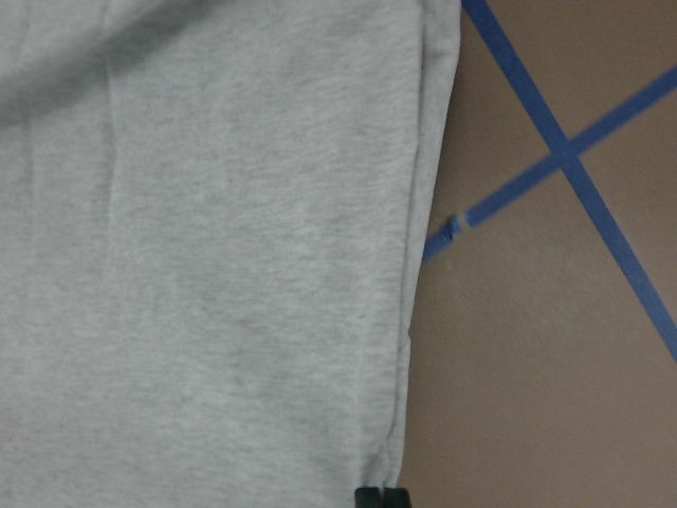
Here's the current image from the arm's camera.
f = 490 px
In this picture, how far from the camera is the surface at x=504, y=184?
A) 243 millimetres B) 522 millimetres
A
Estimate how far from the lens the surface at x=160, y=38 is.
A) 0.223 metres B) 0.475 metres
A
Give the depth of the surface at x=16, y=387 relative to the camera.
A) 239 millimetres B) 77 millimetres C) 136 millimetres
A
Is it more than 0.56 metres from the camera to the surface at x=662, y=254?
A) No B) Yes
A
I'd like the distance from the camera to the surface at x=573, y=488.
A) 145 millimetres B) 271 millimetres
B
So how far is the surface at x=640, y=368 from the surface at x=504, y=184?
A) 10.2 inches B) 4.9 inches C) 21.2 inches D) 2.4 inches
B
